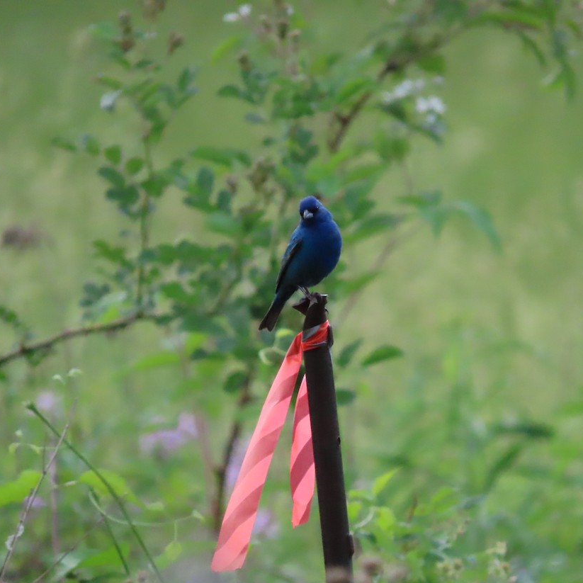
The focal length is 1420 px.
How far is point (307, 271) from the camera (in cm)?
138.8
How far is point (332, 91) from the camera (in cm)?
175.6
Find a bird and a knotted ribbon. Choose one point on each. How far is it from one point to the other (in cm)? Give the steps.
Bird: pixel (306, 256), depth ≈ 137.7 cm
Knotted ribbon: pixel (264, 454), depth ≈ 128.9 cm
Difference across the image ≈ 18.7 cm
Depth difference = 137.7 - 128.9 = 8.8 cm
Distance = √(difference across the image² + depth difference²) = √(18.7² + 8.8²) = 20.7 cm
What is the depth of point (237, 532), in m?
1.28
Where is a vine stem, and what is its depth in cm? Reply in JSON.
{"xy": [112, 494], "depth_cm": 138.1}
